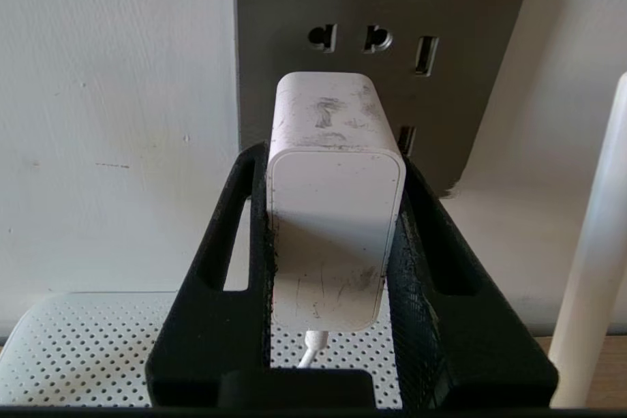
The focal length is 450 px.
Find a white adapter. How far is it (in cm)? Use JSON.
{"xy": [334, 166], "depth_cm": 9.6}
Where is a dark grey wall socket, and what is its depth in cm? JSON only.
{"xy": [404, 21], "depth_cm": 14.0}
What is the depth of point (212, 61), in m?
0.15
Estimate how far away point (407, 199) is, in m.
0.11
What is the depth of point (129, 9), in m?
0.14
